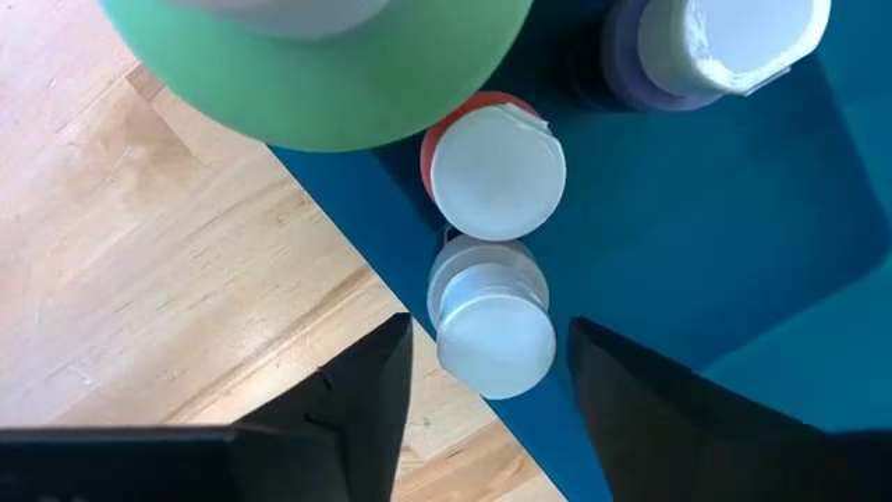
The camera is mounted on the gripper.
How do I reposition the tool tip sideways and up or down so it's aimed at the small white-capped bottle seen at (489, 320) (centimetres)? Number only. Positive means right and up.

(-0.1, 0.8)

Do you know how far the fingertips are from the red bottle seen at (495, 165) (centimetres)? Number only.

4.2

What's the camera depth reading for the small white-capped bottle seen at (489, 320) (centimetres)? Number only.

10.0

